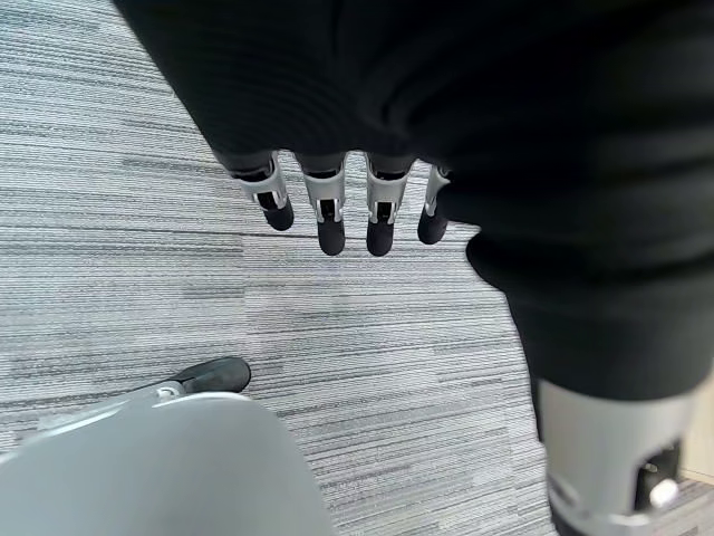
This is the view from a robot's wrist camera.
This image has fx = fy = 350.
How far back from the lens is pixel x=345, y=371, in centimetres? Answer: about 58.8 centimetres
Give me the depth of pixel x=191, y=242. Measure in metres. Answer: about 0.532 metres
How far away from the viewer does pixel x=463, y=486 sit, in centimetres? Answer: about 65.0 centimetres
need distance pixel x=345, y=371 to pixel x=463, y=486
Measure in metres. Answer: about 0.320 metres
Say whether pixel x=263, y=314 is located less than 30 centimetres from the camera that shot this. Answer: nope
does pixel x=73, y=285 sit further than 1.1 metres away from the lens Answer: nope
